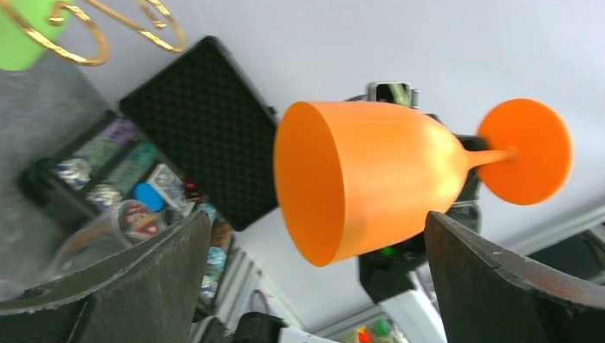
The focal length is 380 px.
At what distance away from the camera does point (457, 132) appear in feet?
2.347

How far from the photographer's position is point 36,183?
1.584 feet

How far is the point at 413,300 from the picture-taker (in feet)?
1.500

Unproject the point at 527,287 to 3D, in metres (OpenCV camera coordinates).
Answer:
(0.045, 0.023, 0.072)

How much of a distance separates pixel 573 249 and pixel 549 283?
18.258ft

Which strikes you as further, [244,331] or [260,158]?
[260,158]

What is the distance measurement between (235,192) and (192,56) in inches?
10.40

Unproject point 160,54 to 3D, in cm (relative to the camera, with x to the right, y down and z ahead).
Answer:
(-26.7, -22.2, 72.4)

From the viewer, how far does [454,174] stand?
19.3cm

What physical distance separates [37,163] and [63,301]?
0.505 metres

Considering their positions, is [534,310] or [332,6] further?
[332,6]

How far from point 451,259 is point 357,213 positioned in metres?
0.054

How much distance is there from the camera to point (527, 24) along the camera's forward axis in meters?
0.633

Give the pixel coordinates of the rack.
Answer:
(81,18)

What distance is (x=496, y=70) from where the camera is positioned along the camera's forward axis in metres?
0.667

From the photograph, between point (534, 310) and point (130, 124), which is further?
point (130, 124)

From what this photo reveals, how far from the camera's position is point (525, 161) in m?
0.240

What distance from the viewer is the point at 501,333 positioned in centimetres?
8.2
